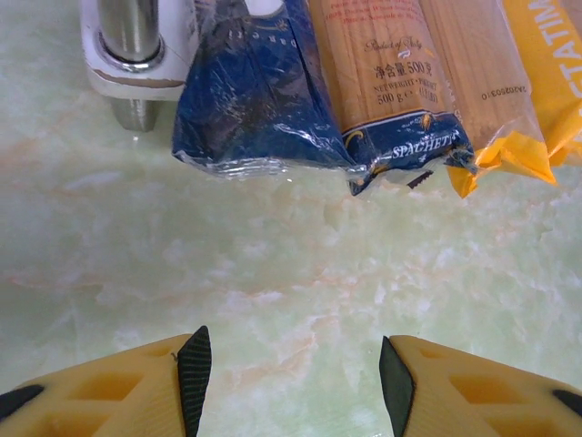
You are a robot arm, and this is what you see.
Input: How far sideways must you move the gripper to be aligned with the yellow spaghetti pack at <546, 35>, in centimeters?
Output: Best guess: 16.9 cm to the right.
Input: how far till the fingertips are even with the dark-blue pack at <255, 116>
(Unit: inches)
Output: About 3.0 in along the axis.
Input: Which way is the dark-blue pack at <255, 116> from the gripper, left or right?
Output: Left, no doubt.
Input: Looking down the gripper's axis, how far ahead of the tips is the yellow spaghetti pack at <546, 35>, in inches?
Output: Roughly 8.1 in.
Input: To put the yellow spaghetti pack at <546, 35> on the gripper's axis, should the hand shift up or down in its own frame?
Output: It's up in the gripper's frame.
